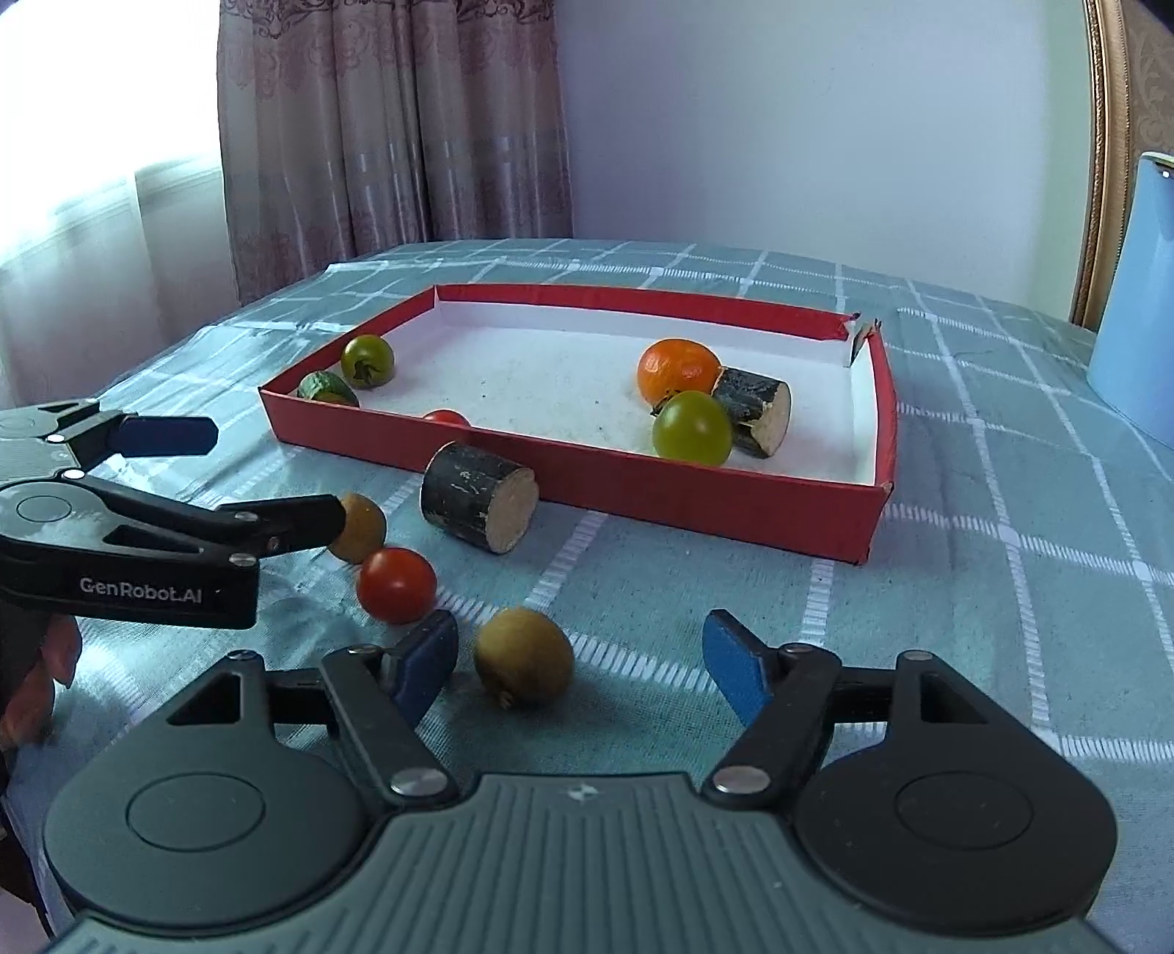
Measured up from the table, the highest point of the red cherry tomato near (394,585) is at 0.021m.
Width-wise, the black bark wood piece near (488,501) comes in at 0.044m.
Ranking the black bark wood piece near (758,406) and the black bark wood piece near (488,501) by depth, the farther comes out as the black bark wood piece near (758,406).
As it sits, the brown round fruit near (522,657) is 0.025m tall.
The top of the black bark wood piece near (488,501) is 0.031m above the table.
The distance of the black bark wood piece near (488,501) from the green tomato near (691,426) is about 0.090m.
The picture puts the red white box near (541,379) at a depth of 0.322m.
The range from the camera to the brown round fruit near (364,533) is 0.196m.
